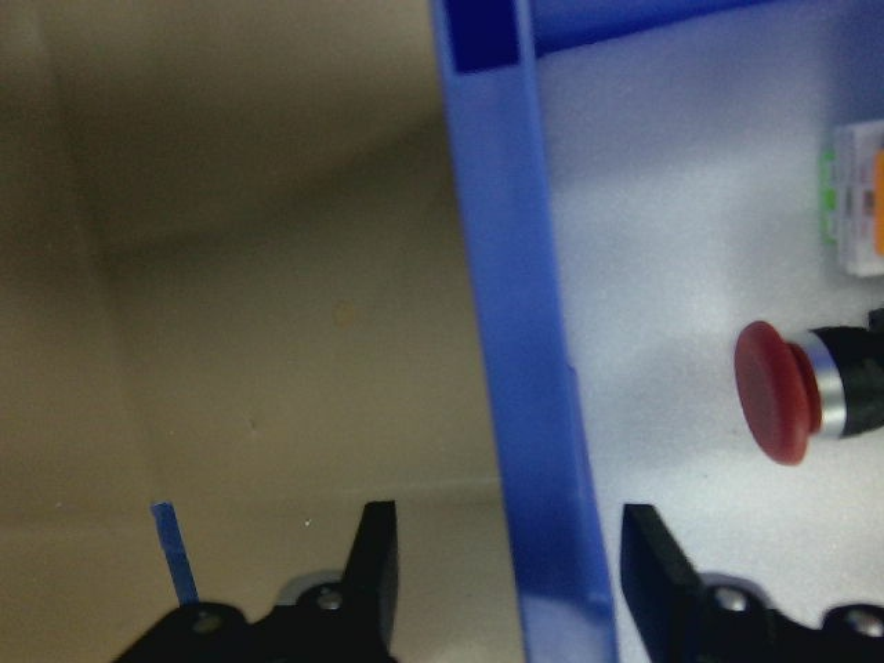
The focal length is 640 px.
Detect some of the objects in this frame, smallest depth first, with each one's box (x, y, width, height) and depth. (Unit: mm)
- blue plastic bin: [434, 0, 324, 662], 78 mm
- blue tape strip: [151, 501, 48, 104], 264 mm

